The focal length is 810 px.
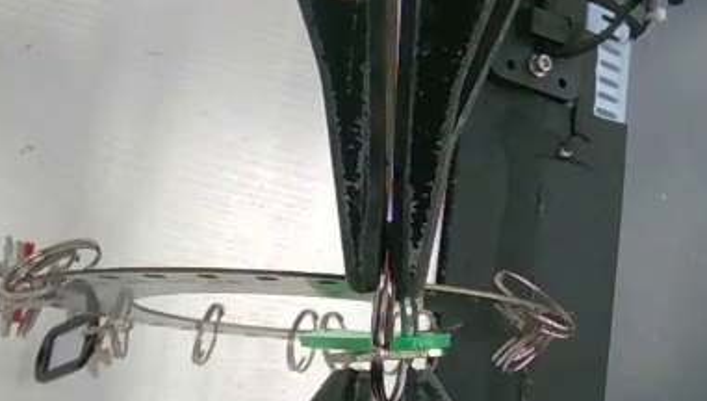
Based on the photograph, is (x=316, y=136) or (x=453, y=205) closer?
(x=316, y=136)

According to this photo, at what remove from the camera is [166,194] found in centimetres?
38.7

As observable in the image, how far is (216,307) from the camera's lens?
384 mm

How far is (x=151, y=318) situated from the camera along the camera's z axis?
371mm

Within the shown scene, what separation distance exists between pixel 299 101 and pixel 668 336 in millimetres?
295

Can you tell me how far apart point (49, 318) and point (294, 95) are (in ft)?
0.532

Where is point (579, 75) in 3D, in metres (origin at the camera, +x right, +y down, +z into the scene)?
(0.143, -0.078, 0.510)

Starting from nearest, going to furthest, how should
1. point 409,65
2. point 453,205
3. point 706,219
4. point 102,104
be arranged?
1. point 409,65
2. point 102,104
3. point 453,205
4. point 706,219

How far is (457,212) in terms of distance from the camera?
0.460m

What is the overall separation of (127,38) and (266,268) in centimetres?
12.5

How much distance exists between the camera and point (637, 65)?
0.541 m

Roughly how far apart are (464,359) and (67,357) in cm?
21.1

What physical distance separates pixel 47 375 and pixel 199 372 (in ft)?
0.221

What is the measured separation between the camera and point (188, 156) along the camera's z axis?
394 mm

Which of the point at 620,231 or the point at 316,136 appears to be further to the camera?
the point at 620,231

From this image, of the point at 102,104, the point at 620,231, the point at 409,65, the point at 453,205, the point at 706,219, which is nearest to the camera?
the point at 409,65

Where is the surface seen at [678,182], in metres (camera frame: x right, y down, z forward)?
(0.223, -0.012, 0.546)

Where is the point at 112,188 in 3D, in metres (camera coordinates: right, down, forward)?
(-0.110, -0.005, 0.376)

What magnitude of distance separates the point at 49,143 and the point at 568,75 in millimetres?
306

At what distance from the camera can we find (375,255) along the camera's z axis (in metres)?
0.129

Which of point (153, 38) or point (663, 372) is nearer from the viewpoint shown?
point (153, 38)

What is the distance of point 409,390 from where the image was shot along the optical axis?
12.7 cm

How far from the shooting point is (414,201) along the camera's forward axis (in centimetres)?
12.5
